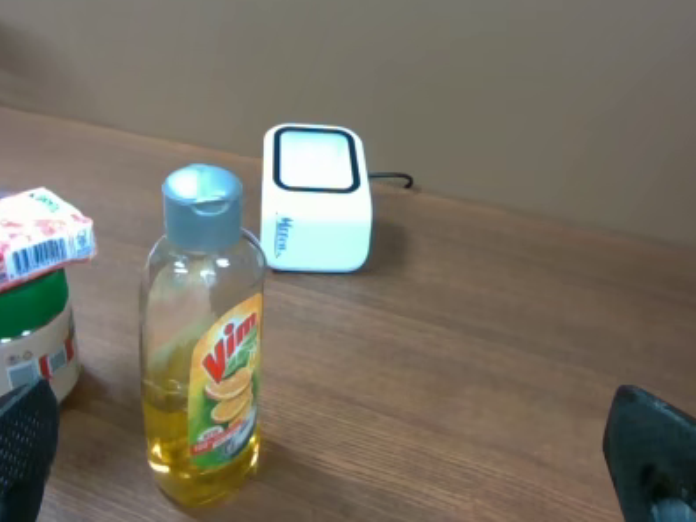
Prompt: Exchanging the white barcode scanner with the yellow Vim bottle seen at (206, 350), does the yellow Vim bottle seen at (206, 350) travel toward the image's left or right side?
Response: Right.

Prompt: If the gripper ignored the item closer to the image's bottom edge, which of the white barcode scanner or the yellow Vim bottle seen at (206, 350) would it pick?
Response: The white barcode scanner.

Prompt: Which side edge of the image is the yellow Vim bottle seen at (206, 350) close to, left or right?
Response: Left.

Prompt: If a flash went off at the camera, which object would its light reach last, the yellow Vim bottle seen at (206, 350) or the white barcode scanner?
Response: The white barcode scanner.

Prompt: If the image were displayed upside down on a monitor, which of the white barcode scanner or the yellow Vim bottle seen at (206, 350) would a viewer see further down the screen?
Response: The white barcode scanner.

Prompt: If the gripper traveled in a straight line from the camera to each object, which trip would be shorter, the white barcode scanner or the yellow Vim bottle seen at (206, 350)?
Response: The yellow Vim bottle.

